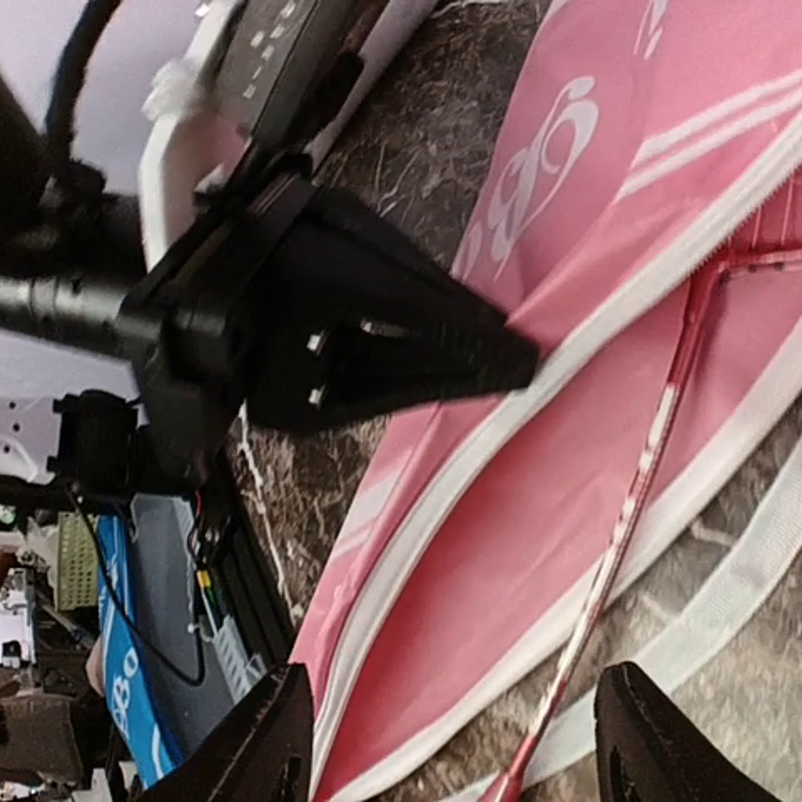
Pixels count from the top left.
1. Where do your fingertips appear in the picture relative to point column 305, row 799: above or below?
Above.
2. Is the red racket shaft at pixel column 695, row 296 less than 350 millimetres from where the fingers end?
Yes.
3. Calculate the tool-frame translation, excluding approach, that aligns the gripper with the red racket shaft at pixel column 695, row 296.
Right by 80 millimetres, up by 43 millimetres.
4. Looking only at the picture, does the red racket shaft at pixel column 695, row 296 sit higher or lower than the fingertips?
Higher.
